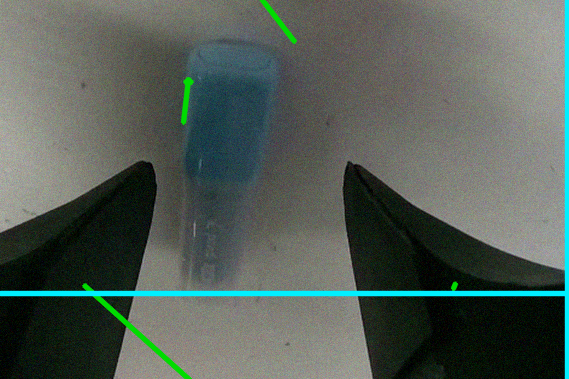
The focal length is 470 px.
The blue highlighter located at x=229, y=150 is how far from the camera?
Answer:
Around 0.136 meters
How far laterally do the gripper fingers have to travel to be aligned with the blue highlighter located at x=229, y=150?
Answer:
Left by 0.005 meters
